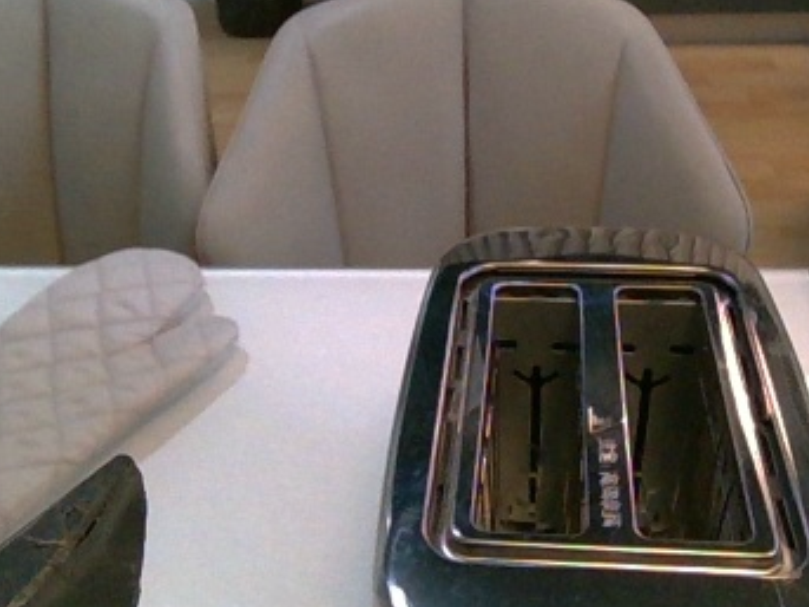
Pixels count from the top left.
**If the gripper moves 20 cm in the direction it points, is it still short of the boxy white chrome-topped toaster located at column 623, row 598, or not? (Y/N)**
N

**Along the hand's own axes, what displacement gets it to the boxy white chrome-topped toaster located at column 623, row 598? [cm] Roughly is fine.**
right 4 cm; down 15 cm; forward 12 cm

